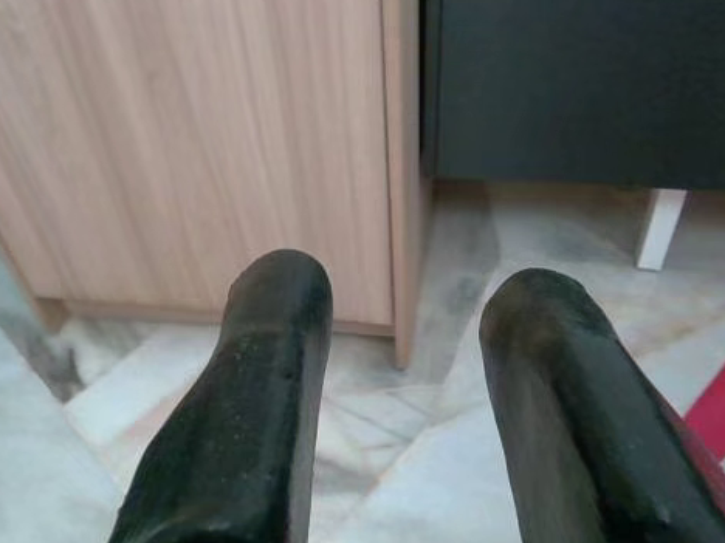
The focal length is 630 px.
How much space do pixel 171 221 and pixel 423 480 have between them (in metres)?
0.443

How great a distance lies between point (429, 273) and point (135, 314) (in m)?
0.467

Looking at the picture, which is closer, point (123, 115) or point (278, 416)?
point (278, 416)

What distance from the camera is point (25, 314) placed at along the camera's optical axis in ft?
3.348

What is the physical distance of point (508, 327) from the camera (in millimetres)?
93

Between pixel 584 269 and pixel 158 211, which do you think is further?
pixel 584 269

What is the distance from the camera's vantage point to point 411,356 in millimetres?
895

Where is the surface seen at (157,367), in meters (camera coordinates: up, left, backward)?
(-0.140, 0.300, -0.915)

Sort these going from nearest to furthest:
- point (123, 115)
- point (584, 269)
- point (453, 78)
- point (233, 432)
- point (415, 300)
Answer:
point (233, 432)
point (123, 115)
point (453, 78)
point (415, 300)
point (584, 269)

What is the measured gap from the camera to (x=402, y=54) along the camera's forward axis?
610 mm

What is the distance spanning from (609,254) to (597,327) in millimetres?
1043

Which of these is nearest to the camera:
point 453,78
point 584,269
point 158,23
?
point 158,23

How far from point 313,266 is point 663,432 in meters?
0.060

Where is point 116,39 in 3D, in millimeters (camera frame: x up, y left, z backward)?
(234, 247, -629)

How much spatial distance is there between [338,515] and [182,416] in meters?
0.717

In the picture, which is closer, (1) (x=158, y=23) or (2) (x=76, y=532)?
(1) (x=158, y=23)

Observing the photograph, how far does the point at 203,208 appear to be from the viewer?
75.5 cm

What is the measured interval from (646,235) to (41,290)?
2.991ft

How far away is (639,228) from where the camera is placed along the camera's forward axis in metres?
1.098

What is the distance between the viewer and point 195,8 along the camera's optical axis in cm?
59.1

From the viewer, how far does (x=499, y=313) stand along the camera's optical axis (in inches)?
3.91

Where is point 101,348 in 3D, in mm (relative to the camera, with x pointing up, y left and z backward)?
(-117, 397, -952)

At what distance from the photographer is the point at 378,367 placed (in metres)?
0.895
